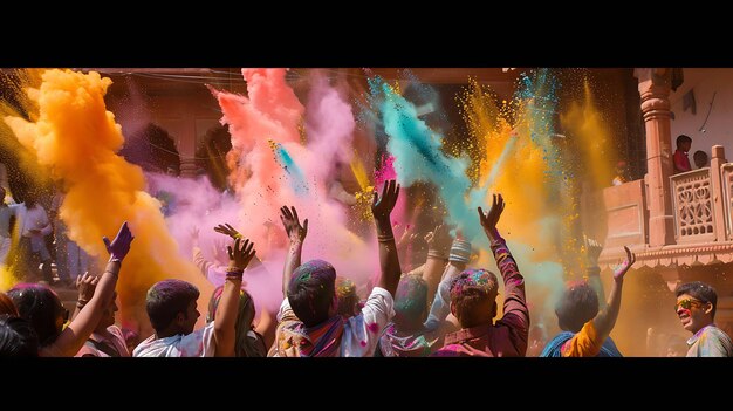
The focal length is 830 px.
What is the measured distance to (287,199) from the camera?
18.8 ft

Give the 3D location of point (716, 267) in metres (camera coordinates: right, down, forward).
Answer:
(2.36, 0.42, 5.61)

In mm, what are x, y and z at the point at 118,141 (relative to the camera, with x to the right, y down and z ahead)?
(-1687, -439, 5656)

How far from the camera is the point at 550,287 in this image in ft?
18.6

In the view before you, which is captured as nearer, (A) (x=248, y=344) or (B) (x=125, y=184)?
(A) (x=248, y=344)

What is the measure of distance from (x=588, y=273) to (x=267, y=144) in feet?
7.87

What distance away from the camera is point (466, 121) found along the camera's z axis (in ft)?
19.3

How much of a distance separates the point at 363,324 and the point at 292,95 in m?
2.12

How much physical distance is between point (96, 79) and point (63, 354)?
2.12 m

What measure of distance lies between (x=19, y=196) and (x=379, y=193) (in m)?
2.41

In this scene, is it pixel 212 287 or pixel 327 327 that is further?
pixel 212 287

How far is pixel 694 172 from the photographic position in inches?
229

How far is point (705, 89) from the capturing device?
19.4 ft

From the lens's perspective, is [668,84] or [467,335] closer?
[467,335]

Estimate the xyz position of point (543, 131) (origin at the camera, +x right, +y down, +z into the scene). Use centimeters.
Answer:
(127, -53, 597)

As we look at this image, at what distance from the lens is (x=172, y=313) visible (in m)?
4.38

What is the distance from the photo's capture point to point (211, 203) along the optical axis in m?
5.71

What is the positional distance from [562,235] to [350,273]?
1.54m

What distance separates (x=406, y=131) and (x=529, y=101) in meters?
0.90

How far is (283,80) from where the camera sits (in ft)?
19.0

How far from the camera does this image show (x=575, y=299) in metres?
5.03
